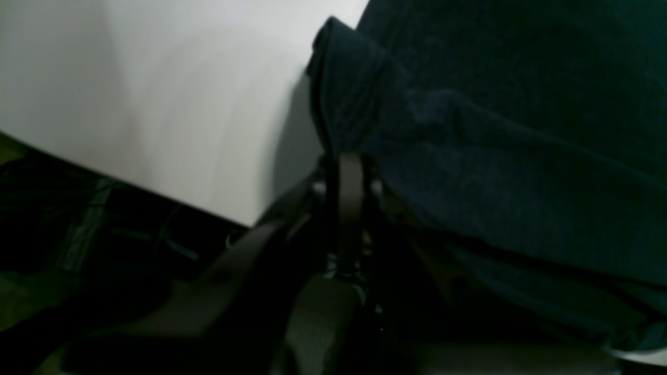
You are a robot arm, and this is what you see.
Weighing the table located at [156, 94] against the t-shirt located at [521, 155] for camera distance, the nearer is the table.
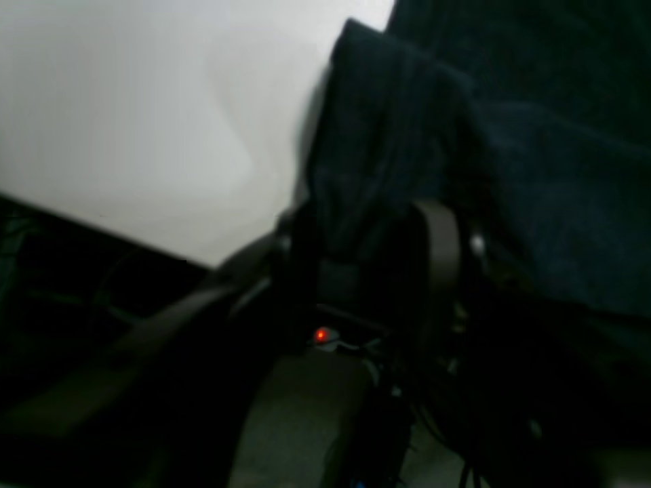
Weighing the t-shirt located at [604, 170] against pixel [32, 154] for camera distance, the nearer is pixel [32, 154].
